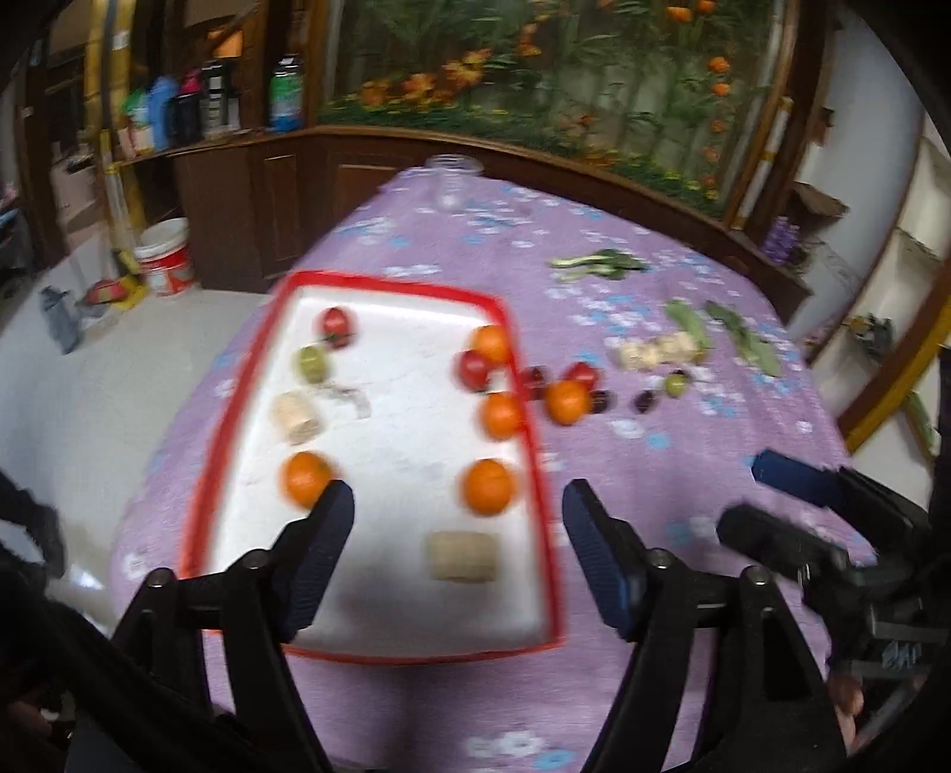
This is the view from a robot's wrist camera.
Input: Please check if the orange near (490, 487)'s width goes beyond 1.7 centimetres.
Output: yes
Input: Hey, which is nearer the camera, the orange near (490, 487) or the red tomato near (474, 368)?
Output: Going with the orange.
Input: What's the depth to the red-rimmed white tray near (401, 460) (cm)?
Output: That's 24 centimetres.
